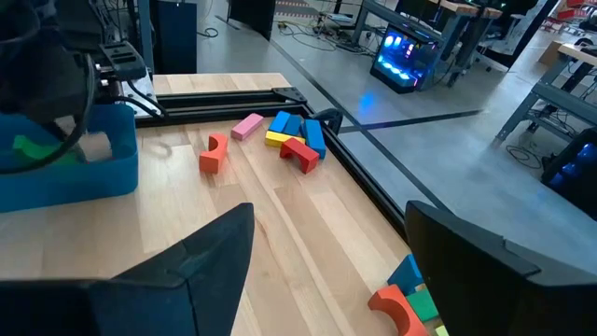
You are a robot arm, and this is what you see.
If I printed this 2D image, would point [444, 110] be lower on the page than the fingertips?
no
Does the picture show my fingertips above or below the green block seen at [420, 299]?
above
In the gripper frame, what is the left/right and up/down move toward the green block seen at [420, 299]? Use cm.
13.0 centimetres to the right, 20.7 centimetres down
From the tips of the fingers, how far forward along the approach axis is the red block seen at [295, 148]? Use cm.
roughly 39.2 centimetres
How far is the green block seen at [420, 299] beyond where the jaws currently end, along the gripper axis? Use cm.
roughly 17.1 centimetres
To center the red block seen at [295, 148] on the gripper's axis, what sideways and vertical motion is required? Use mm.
15 millimetres to the left, 97 millimetres down
